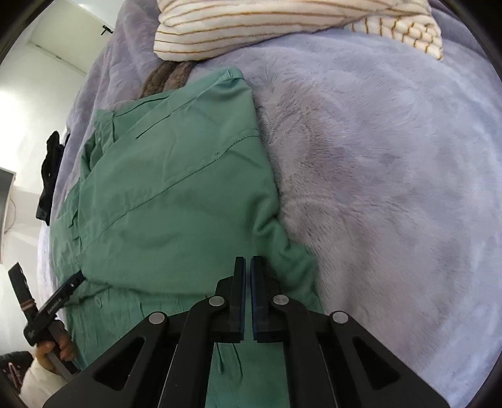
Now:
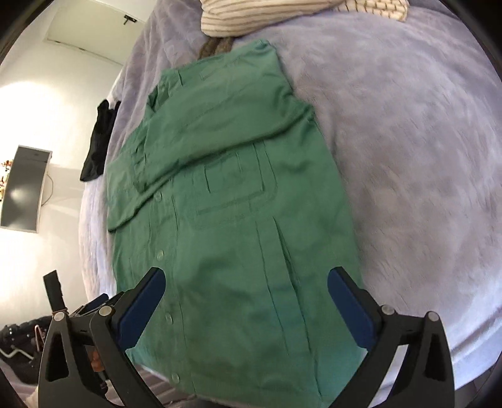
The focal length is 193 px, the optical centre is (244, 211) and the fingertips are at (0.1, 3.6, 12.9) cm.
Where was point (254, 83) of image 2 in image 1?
[210, 168]
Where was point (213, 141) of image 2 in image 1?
[144, 276]
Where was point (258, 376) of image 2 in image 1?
out of view
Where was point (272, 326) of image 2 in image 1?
out of view
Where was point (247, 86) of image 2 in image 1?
[197, 171]
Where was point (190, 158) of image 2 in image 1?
[118, 285]
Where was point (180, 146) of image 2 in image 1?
[106, 257]
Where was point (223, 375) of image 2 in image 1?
out of view
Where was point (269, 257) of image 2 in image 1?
out of view
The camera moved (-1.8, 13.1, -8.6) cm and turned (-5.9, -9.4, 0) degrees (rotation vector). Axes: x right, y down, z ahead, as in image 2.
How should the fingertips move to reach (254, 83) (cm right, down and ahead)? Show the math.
Match in image 1: (210, 168)
Lens distortion: too large to triangulate
Depth ≈ 22.9 cm
Right of the camera ≈ 1.5 cm
Down from the camera ≈ -18.0 cm
From the fingertips = (right, down, depth) - fingertips = (1.5, -18.0, 22.9) - (0.1, 3.6, 12.9) = (1.4, -21.6, 10.0) cm
Between the fingers? no
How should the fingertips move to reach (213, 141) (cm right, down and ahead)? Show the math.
Match in image 1: (144, 276)
Lens distortion: too large to triangulate
Depth ≈ 24.9 cm
Right of the camera ≈ -4.3 cm
Down from the camera ≈ -9.6 cm
From the fingertips = (right, down, depth) - fingertips = (-4.3, -9.6, 24.9) - (0.1, 3.6, 12.9) = (-4.4, -13.2, 12.0) cm
Between the fingers? no
